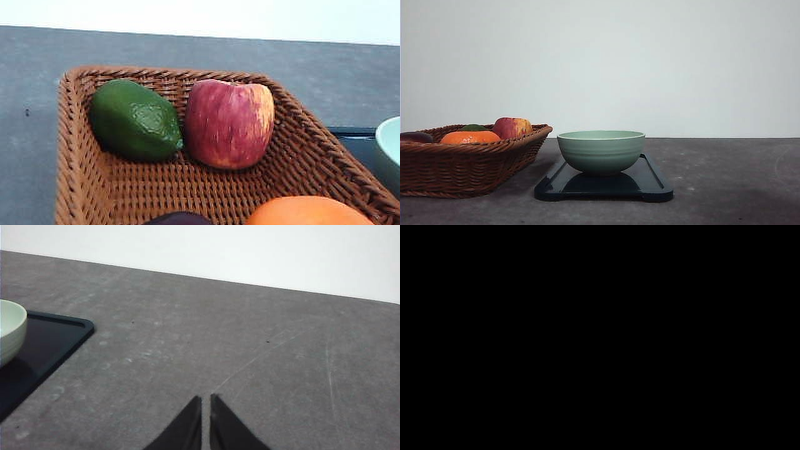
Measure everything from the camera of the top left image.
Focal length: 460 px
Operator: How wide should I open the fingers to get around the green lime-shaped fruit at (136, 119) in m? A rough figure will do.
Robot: 0.06 metres.
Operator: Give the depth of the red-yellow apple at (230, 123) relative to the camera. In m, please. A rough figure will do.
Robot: 0.34 metres.
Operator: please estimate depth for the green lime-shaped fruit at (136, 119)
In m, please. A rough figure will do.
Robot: 0.35 metres.
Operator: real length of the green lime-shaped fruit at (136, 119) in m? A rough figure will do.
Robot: 0.08 metres.
